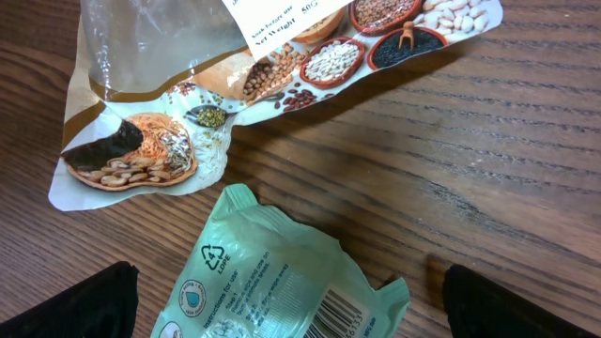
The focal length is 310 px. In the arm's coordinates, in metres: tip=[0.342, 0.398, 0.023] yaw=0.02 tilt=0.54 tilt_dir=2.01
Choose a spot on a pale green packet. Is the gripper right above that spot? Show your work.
Pale green packet: at (273, 283)
Where the gripper would land: (303, 271)
Error right in the picture ≈ -0.009 m
Error up in the picture ≈ -0.004 m
Picture right, in the arm's axes = (cos(yaw), sin(yaw)) = (cos(0.02), sin(0.02)) = (1.000, 0.020)
Picture up, in the arm's axes = (-sin(yaw), cos(yaw)) = (-0.020, 1.000)
Move = error right × picture right + error up × picture up = -0.009 × (1.000, 0.020) + (-0.004) × (-0.020, 1.000) = (-0.009, -0.004) m
New position = tip + move = (0.342, 0.398) + (-0.009, -0.004) = (0.333, 0.394) m
Length of the move = √((-0.009)² + (-0.004)²) = 0.010 m
Lined up (within 0.02 m)? 0.010 < 0.02, so yes
